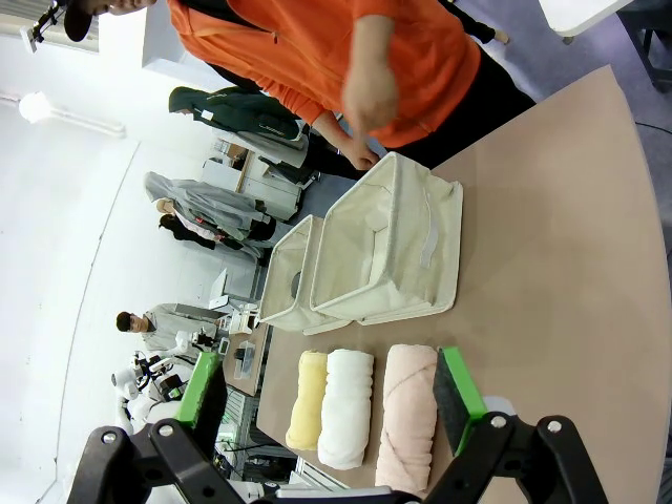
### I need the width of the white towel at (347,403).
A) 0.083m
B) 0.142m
A

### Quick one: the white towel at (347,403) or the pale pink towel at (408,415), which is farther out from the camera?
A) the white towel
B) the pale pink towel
A

